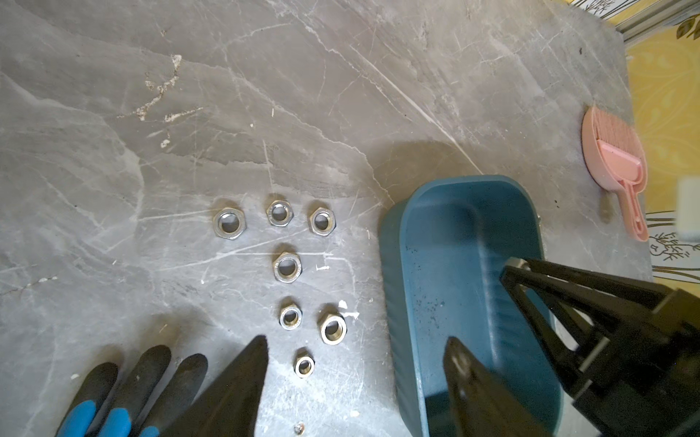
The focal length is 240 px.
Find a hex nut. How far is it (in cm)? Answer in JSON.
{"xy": [331, 326], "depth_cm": 23.2}
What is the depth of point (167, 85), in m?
0.202
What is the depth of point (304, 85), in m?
0.244
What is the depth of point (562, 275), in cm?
18.6
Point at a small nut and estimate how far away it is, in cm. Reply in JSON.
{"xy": [280, 214], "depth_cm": 22.4}
